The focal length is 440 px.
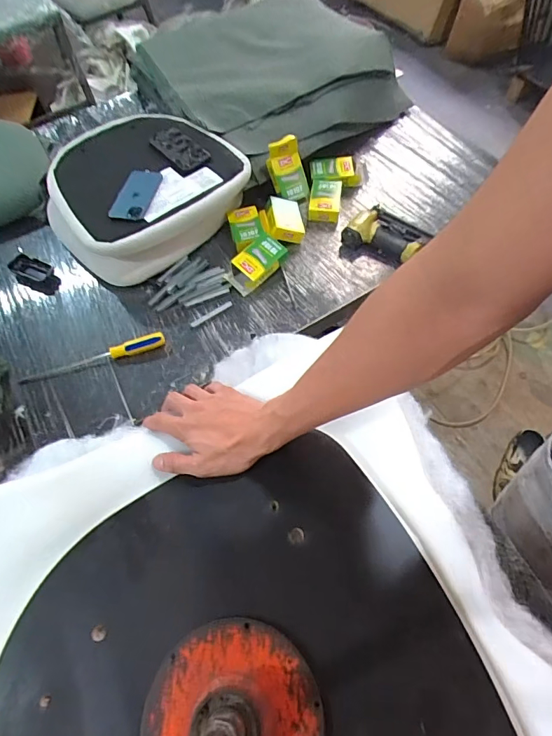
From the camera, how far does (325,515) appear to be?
1.459 feet

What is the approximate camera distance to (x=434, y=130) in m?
1.262

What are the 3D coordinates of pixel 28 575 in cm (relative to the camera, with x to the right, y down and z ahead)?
(-23.9, 20.0, 42.5)

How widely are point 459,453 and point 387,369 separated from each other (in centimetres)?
115.4

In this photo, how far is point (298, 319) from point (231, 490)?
1.839 ft

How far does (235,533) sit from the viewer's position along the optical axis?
1.447 feet

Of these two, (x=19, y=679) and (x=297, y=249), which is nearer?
(x=19, y=679)

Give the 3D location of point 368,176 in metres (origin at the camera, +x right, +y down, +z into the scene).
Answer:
(0.249, -0.519, 1.193)

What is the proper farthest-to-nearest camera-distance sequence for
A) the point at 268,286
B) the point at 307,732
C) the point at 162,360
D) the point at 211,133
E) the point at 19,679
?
the point at 211,133 > the point at 268,286 > the point at 162,360 > the point at 19,679 > the point at 307,732

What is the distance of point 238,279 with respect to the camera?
1.019m

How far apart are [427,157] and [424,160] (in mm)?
32

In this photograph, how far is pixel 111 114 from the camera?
1.452 meters

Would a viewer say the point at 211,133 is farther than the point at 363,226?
Yes

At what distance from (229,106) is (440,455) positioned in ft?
3.684

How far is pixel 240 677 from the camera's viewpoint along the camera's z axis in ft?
1.211

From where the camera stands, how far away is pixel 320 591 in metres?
0.407

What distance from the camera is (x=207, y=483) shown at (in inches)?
18.15

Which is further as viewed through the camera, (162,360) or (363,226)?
(363,226)

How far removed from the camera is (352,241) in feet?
3.452

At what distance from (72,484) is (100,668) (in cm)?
16.7

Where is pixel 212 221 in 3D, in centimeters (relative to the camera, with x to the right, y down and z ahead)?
(-15.4, -35.5, 107.2)

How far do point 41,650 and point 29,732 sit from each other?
2.29 inches

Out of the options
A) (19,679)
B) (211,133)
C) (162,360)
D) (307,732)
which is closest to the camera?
(307,732)
